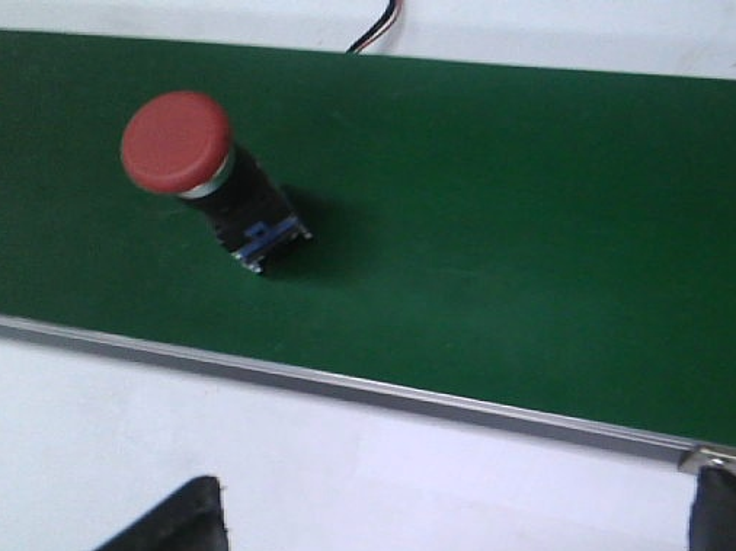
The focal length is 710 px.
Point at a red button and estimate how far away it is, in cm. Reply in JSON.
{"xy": [178, 137], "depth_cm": 23.1}
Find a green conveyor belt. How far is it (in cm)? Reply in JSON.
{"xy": [669, 255], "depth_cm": 27.4}
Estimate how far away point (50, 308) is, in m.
0.312
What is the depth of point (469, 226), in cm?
29.1
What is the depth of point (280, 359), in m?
0.289
